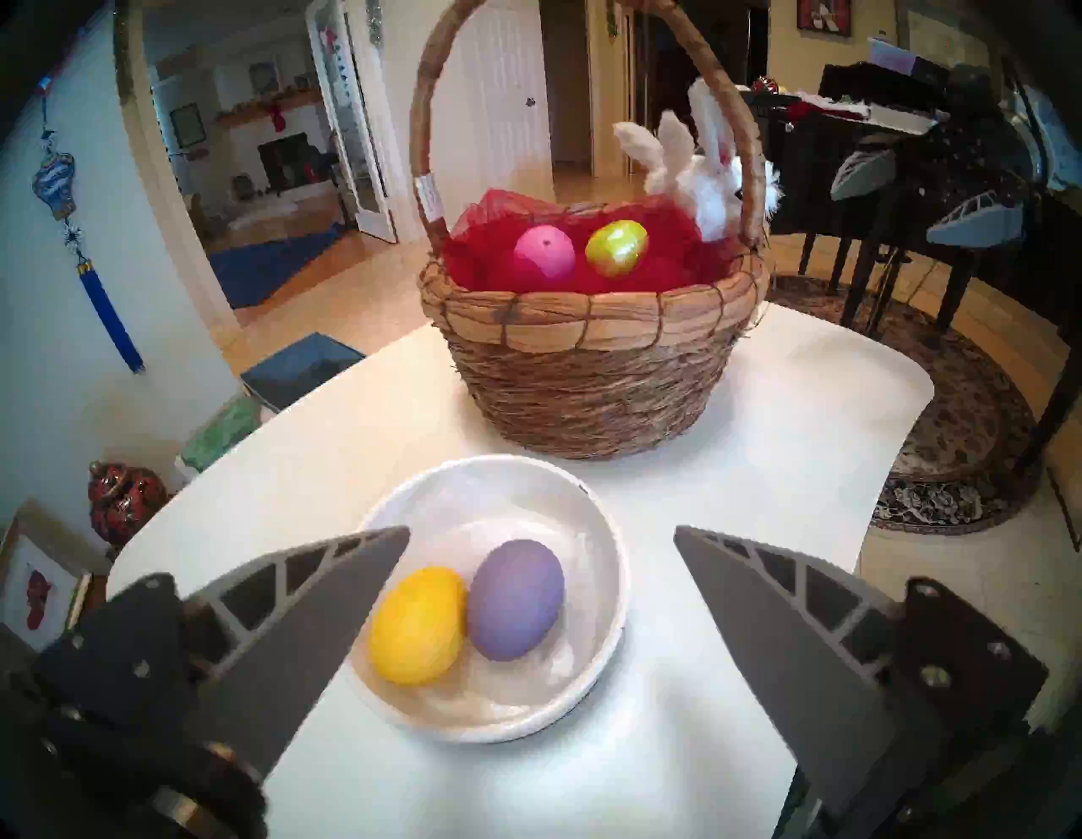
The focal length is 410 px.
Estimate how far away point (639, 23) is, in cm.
331.1
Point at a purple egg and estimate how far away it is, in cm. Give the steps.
Position in the image: (517, 599)
Edges: (478, 651), (549, 549)
Apparent size = sqrt((549 - 478)**2 + (651 - 549)**2) = 124 px
True size ~ 5.2 cm
Depth = focal length * true size / apparent size = 410 * 5.2 / 124 = 17.2 cm
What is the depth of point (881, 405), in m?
0.312
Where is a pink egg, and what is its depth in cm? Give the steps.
Position in the image: (545, 252)
Edges: (514, 265), (573, 246)
Apparent size = sqrt((573 - 514)**2 + (265 - 246)**2) = 62 px
True size ~ 3.9 cm
Depth = focal length * true size / apparent size = 410 * 3.9 / 62 = 25.8 cm
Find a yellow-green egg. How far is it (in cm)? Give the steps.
Position in the image: (616, 246)
Edges: (596, 269), (639, 223)
Apparent size = sqrt((639 - 596)**2 + (269 - 223)**2) = 63 px
True size ~ 4.1 cm
Depth = focal length * true size / apparent size = 410 * 4.1 / 63 = 26.7 cm
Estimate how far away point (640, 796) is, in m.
0.149
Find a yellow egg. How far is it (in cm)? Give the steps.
Position in the image: (415, 623)
Edges: (415, 687), (417, 569)
Apparent size = sqrt((417 - 415)**2 + (687 - 569)**2) = 118 px
True size ~ 5.0 cm
Depth = focal length * true size / apparent size = 410 * 5.0 / 118 = 17.4 cm
